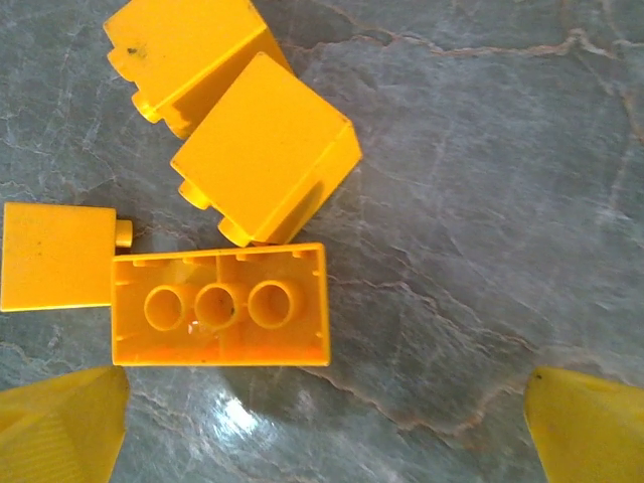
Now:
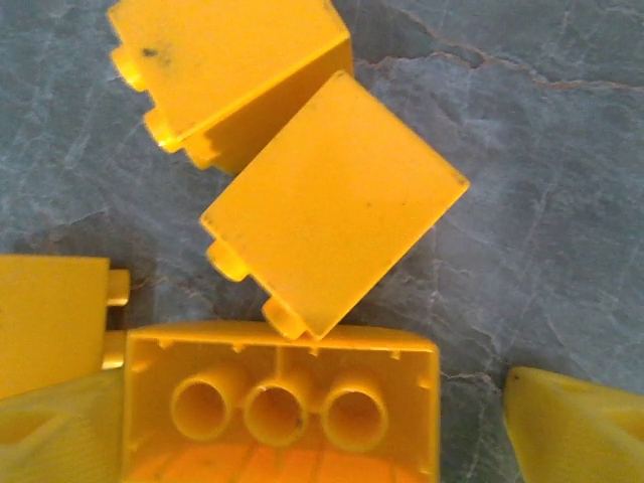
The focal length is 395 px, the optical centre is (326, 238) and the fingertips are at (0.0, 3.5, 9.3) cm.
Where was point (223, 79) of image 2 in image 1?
[182, 65]
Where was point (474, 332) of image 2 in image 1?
[393, 250]
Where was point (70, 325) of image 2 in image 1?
[89, 257]
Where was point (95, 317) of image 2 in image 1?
[106, 252]
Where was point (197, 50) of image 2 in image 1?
[163, 46]
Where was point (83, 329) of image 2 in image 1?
[98, 261]
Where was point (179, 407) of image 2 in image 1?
[150, 308]
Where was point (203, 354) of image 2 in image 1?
[167, 270]
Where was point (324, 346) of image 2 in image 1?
[247, 252]
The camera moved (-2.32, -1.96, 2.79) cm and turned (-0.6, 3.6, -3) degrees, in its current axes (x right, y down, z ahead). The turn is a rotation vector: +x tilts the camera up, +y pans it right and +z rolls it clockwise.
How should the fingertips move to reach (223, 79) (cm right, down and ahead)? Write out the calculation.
In image 1: (182, 65)
Lens distortion: small
Without the rotation = (182, 65) rotated by (0.6, -3.6, 3) degrees = (162, 47)
Parallax in x = 162 - 223 = -61 px
Pixels from centre = 162 - 326 = -164 px
Depth = (focal length * move right - pixels from centre * move ahead) / parallax = (395 * (-2.32) - (-164) * 2.79) / (-61) = (-916.4 - (-457.56)) / (-61) = -458.84 / (-61) = 7.5 cm
Right of the camera = (x - centre x) * depth / focal length = (223 - 326) * 7.5 / 395 = -2.0 cm
Down from the camera = (y - centre y) * depth / focal length = (79 - 238) * 7.5 / 395 = -3.0 cm
From the fingertips = (right, down, depth) - fingertips = (-2.0, -3.0, 7.5) - (0.0, 3.5, 9.3) = (-2.0, -6.5, -1.8) cm
Would the fingertips close on that exact spot? no
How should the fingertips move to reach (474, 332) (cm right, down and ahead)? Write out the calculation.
In image 1: (393, 250)
Lens distortion: small
Without the rotation = (393, 250) rotated by (0.6, -3.6, 3) degrees = (367, 249)
Parallax in x = 367 - 474 = -107 px
Pixels from centre = 367 - 326 = 41 px
Depth = (focal length * move right - pixels from centre * move ahead) / parallax = (395 * (-2.32) - 41 * 2.79) / (-107) = (-916.4 - 114.39) / (-107) = -1030.79 / (-107) = 9.6 cm
Right of the camera = (x - centre x) * depth / focal length = (474 - 326) * 9.6 / 395 = 3.6 cm
Down from the camera = (y - centre y) * depth / focal length = (332 - 238) * 9.6 / 395 = 2.3 cm
From the fingertips = (right, down, depth) - fingertips = (3.6, 2.3, 9.6) - (0.0, 3.5, 9.3) = (3.6, -1.2, 0.3) cm
Would the fingertips close on that exact spot? maybe
